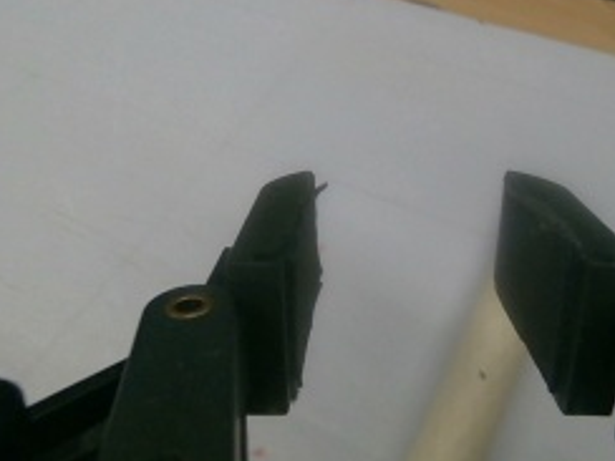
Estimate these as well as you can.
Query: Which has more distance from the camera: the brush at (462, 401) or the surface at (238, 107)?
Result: The surface at (238, 107)
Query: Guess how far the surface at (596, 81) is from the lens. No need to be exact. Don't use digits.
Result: Twenty-seven centimetres
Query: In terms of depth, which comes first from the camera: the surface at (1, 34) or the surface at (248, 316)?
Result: The surface at (248, 316)
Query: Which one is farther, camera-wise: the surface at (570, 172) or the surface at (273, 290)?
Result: The surface at (570, 172)
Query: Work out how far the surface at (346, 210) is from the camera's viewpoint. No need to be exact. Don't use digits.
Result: Twenty-three centimetres
